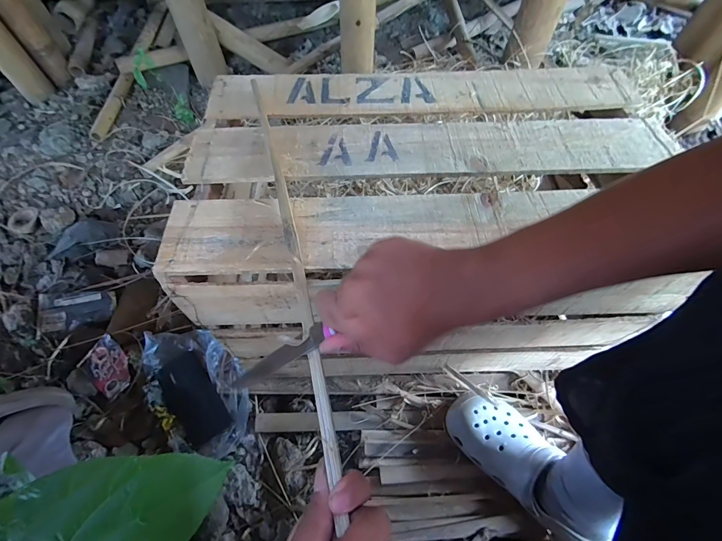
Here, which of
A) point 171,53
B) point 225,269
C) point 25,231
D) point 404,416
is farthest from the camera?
point 171,53

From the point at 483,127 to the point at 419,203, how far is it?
0.505ft

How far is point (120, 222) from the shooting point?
81.6 centimetres

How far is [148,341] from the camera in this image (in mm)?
619

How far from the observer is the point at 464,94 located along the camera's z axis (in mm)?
489

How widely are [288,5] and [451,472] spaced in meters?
1.57

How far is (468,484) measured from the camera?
0.57 m

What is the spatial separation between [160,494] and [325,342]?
19.5 centimetres

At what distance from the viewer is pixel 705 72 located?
0.86 metres

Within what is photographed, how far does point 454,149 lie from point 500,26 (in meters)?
1.13

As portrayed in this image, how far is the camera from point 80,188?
2.786 ft

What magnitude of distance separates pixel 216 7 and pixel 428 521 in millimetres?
1666

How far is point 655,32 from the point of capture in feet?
4.26

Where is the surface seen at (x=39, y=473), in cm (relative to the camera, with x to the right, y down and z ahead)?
(-49.6, 31.2, 50.3)

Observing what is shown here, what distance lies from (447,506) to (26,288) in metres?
0.95

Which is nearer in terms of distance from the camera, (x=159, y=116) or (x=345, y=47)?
(x=345, y=47)

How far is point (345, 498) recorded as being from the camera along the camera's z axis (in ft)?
0.71

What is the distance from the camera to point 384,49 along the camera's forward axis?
3.954 ft

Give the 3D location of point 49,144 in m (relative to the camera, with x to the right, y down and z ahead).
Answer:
(-0.811, -0.326, 0.876)

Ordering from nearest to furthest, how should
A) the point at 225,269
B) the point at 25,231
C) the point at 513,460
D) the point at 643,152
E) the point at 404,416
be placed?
the point at 225,269
the point at 643,152
the point at 513,460
the point at 404,416
the point at 25,231

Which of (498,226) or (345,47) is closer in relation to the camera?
(498,226)

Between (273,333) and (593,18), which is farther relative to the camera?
(593,18)

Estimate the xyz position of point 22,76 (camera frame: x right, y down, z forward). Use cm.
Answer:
(-91.5, -52.4, 91.4)
